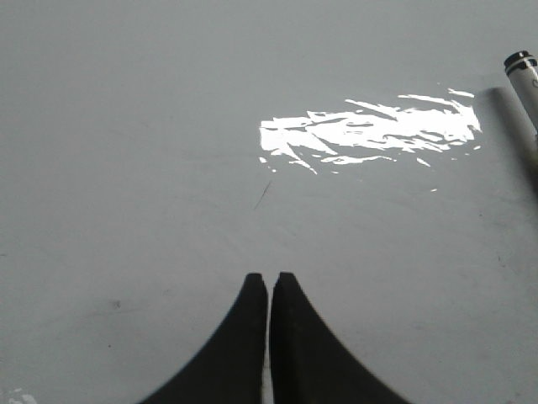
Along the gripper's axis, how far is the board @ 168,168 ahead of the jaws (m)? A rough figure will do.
0.11 m
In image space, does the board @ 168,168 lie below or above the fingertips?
above
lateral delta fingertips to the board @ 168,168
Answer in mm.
50 mm to the left
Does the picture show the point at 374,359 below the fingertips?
yes
